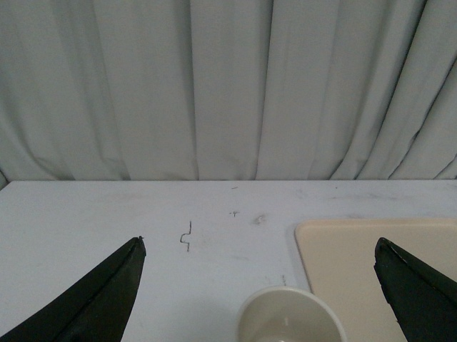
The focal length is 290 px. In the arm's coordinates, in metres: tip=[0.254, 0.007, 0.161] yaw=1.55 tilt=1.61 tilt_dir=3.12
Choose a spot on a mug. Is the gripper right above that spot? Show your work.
Mug: at (289, 317)
Going straight down, the gripper lands: below the image
Offset right in the image ≈ 0.062 m
Offset up in the image ≈ 0.117 m
Image right, in the arm's axes = (cos(yaw), sin(yaw)) = (cos(1.55), sin(1.55)) = (0.021, 1.000)
Image up, in the arm's axes = (-sin(yaw), cos(yaw)) = (-1.000, 0.021)
Move = offset right × image right + offset up × image up = 0.062 × (0.021, 1.000) + 0.117 × (-1.000, 0.021) = (-0.116, 0.064) m
Target = tip + move = (0.254, 0.007) + (-0.116, 0.064) = (0.138, 0.071) m
Distance to move = √((-0.116)² + 0.064²) = 0.132 m
Lined up (within 0.02 m)? 0.132 ≥ 0.02, so no
